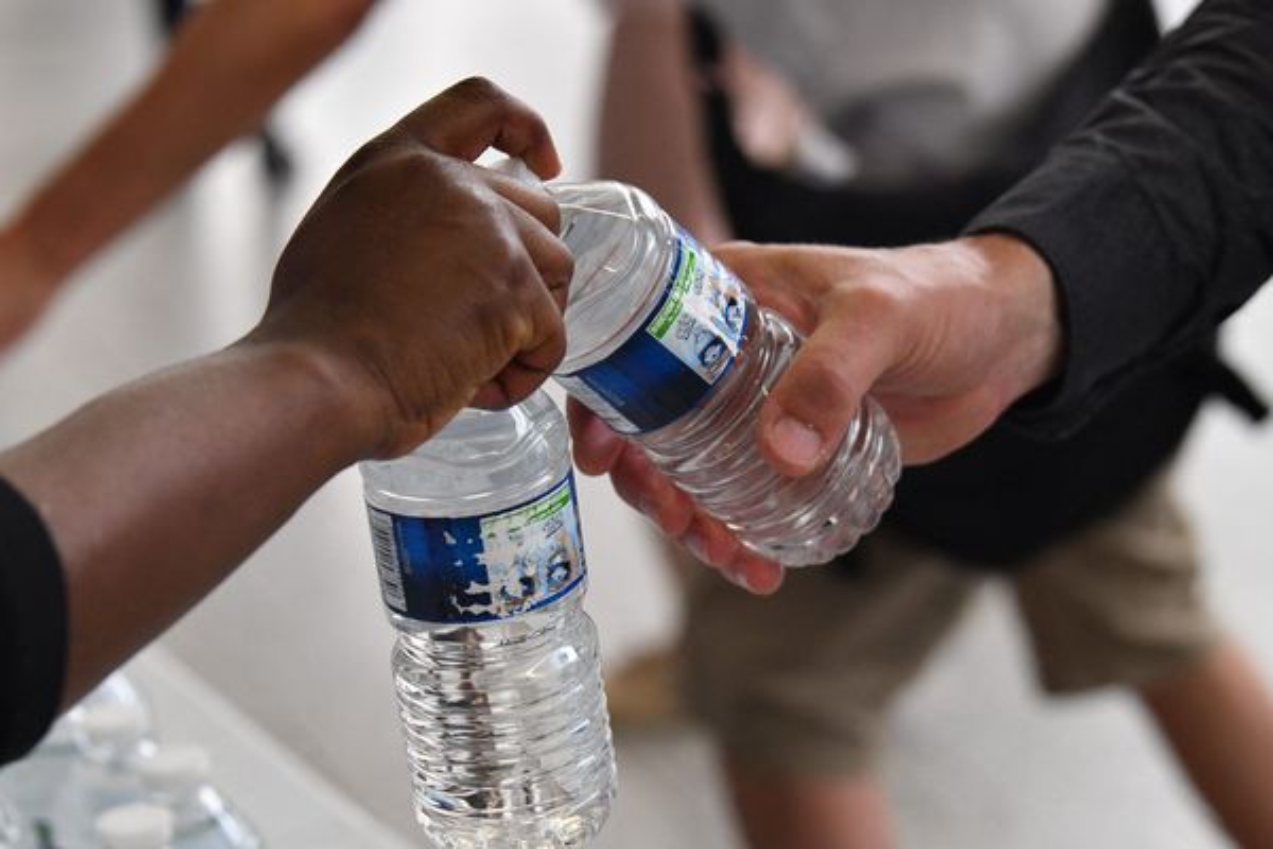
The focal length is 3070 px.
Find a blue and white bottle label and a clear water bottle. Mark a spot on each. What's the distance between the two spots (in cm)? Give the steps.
Blue and white bottle label: pixel (480, 559), depth ≈ 94.4 cm
Clear water bottle: pixel (705, 376), depth ≈ 97.9 cm
Offset in the image plane ≈ 9.0 cm
Depth offset = 97.9 - 94.4 = 3.5 cm
Total distance = sqrt(offset in the image plane^2 + depth offset^2) = sqrt(9.0^2 + 3.5^2) = 9.7 cm
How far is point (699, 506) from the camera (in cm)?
113.3
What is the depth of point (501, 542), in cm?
94.4
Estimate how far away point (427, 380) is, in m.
0.887
